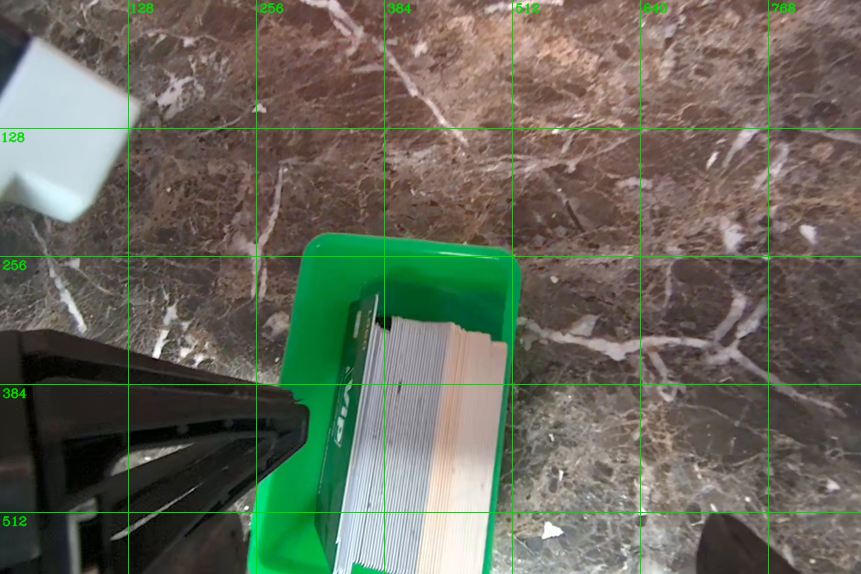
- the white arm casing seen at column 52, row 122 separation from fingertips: 116 millimetres
